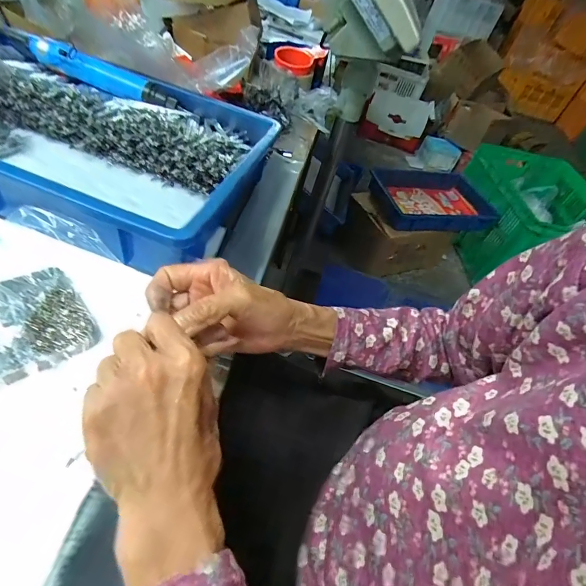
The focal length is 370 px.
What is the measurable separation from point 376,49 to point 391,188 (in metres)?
1.016

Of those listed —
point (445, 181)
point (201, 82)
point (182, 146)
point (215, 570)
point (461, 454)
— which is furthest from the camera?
point (445, 181)

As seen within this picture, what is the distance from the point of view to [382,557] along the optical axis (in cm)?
24.1

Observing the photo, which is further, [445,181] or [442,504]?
[445,181]

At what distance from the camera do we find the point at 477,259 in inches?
67.33

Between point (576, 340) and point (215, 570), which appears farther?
point (576, 340)

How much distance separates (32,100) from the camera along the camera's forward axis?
0.474 m

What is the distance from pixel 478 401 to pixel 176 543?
8.36 inches

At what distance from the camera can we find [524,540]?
7.00 inches

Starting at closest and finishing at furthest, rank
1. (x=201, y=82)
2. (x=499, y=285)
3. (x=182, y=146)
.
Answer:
1. (x=499, y=285)
2. (x=182, y=146)
3. (x=201, y=82)

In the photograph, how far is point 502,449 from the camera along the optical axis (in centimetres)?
21.0

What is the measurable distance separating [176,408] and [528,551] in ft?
0.585

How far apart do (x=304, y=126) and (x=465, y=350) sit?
56.1 centimetres

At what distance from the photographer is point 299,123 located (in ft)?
2.443

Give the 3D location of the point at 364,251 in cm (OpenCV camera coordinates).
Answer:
(28.7, -16.8, 149.5)

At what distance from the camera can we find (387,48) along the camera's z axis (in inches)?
22.92

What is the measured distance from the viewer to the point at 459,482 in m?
0.219

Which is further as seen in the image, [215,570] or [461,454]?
[461,454]

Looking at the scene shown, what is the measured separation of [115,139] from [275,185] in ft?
0.907

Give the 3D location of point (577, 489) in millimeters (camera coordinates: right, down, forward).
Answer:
(123, 85, 166)

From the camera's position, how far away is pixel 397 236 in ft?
4.872

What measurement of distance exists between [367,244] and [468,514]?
131.8 cm

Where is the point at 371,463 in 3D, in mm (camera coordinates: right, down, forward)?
(58, 127, 281)
